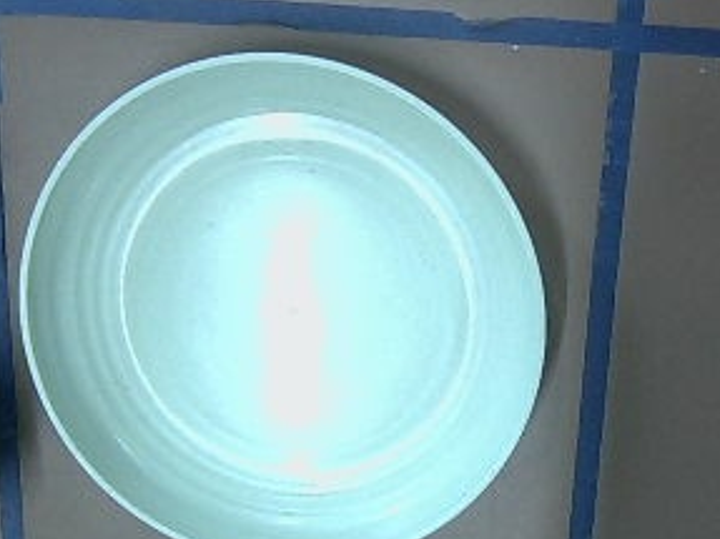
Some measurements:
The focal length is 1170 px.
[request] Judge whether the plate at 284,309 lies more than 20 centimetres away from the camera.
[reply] yep
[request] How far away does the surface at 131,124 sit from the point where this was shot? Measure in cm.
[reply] 43.8 centimetres
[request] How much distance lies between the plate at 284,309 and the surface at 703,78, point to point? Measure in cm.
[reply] 17.9 centimetres
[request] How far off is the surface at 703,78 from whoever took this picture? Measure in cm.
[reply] 42.2 centimetres
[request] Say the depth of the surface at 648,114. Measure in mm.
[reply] 428 millimetres
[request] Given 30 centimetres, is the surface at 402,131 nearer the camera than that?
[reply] nope
